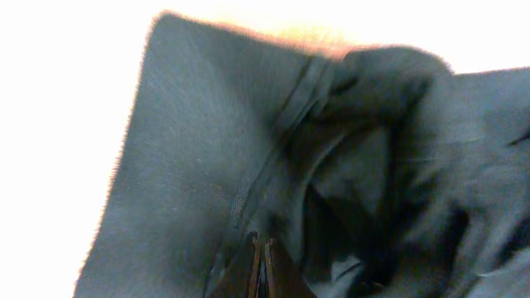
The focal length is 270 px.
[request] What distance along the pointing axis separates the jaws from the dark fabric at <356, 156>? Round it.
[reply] About 5 cm.
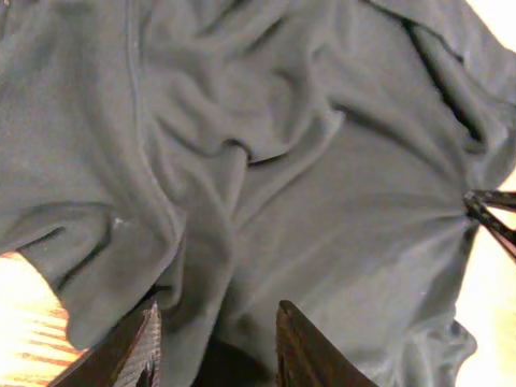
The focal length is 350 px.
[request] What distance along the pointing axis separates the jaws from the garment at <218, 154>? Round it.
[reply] About 14 cm.
